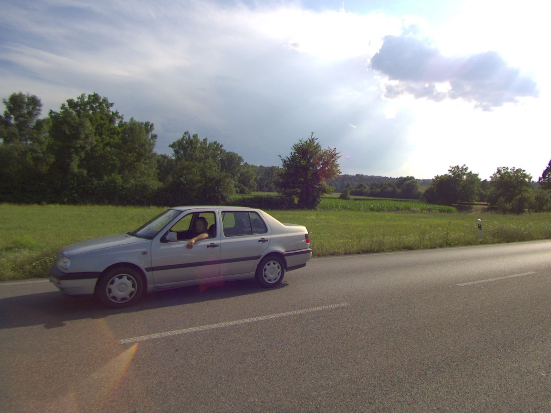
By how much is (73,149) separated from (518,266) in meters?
40.0

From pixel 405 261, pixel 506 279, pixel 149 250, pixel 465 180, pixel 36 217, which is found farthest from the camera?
pixel 465 180

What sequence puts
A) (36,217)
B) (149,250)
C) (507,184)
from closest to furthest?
(149,250), (36,217), (507,184)

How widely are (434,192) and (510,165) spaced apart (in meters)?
16.8

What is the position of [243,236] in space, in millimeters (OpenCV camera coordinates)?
(-552, 505, 5859)

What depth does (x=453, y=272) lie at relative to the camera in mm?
7818

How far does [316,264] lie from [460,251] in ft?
23.1

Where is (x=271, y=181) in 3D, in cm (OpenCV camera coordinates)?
(-53, -328, 4600)

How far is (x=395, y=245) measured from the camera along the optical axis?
12.2 metres

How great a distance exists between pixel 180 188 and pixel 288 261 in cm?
3405

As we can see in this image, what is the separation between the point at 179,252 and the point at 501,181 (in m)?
82.2

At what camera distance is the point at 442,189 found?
7257 cm

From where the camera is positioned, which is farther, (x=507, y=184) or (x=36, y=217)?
(x=507, y=184)

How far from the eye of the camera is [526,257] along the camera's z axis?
992 cm

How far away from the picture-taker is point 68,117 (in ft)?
120

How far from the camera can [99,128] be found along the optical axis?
50.5m

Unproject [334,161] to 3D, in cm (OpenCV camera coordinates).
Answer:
(746, -542, 4220)

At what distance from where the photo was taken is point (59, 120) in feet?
119

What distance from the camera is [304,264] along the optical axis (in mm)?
6563

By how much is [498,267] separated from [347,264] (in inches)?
145

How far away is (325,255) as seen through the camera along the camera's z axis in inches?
268

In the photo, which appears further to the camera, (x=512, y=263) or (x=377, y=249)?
(x=377, y=249)

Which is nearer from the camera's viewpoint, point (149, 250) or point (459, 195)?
point (149, 250)
